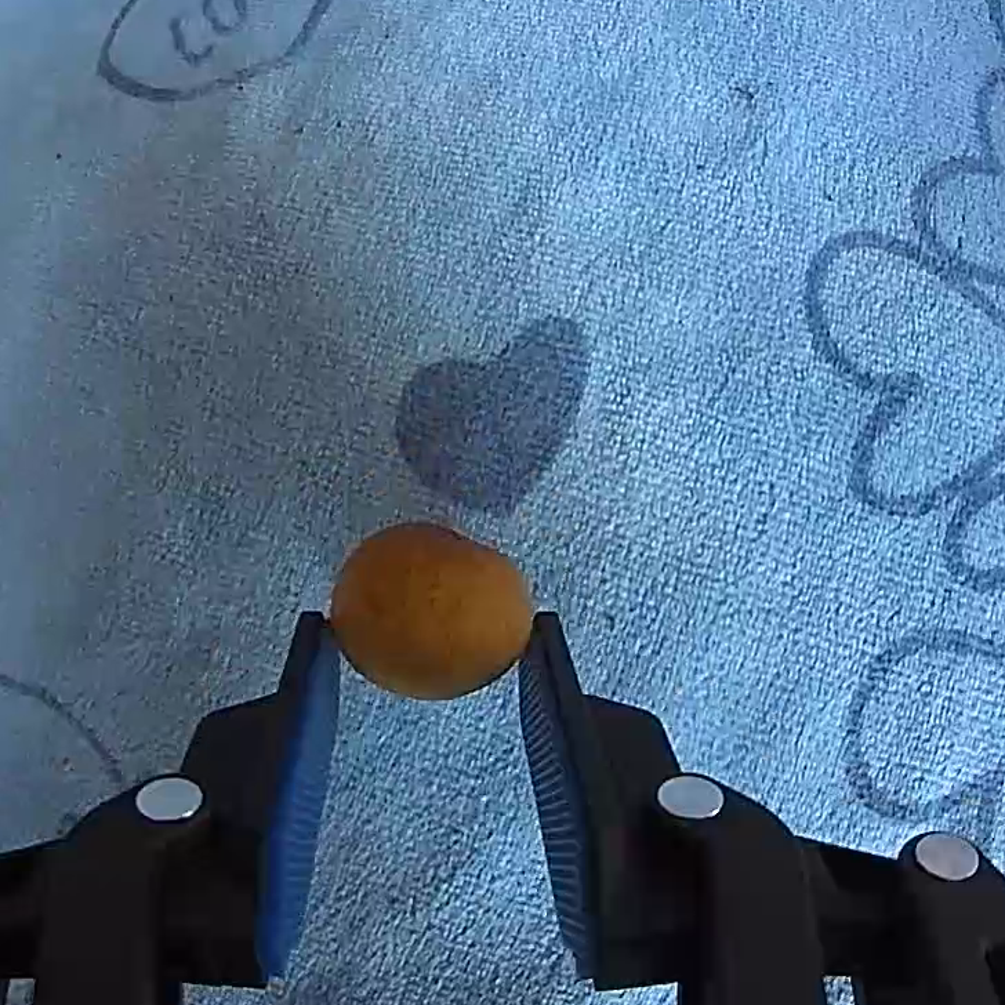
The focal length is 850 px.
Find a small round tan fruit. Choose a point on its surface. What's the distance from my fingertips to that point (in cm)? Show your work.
Where the fingertips would meet: pixel (427, 663), depth ≈ 12.9 cm
Small round tan fruit: pixel (427, 610), depth ≈ 10.4 cm
Forward = object depth - fingertip depth = 10.4 - 12.9 = -2.5 cm
Right of the fingertips ≈ 0.0 cm
Down from the fingertips ≈ -1.4 cm
Total distance = √(forward² + right² + down²) = √((-2.5)² + 0.0² + (-1.4)²) = 2.9 cm
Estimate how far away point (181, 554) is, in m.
0.15
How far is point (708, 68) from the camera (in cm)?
15.6
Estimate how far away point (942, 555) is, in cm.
12.5
